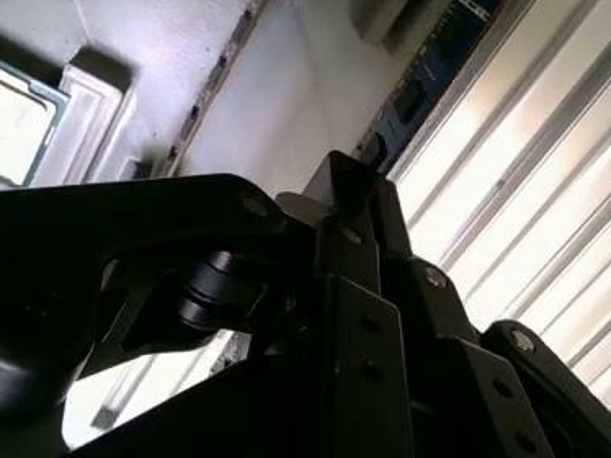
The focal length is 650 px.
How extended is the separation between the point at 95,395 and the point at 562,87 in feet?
0.71

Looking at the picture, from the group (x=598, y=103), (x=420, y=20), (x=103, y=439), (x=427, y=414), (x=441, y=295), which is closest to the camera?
(x=103, y=439)

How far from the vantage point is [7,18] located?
7.36 inches

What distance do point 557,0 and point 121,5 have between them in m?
0.13

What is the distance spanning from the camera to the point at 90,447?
6.7cm

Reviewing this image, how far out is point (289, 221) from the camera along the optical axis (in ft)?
0.39

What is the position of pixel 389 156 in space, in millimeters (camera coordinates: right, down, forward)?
(20, -17, 151)

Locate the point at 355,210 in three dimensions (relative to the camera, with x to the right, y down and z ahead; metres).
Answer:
(0.010, -0.004, 0.132)

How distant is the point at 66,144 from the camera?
0.648ft

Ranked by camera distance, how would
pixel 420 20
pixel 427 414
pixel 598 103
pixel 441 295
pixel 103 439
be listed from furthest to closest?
pixel 598 103
pixel 420 20
pixel 441 295
pixel 427 414
pixel 103 439

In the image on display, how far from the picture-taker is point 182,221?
0.10 meters

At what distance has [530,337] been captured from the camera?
0.12m

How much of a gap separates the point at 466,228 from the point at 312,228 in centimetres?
12.9

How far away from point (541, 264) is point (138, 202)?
189mm

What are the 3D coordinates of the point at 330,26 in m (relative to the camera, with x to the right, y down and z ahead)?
(0.008, -0.061, 0.193)

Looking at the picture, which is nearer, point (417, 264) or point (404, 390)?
point (404, 390)

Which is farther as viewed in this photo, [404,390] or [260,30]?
[260,30]

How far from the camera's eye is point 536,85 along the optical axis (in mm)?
211

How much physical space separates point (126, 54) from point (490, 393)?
0.500ft

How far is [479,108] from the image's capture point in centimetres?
21.4

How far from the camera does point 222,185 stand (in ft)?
0.37

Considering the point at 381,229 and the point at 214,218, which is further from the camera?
the point at 381,229

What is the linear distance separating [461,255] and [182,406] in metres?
0.18
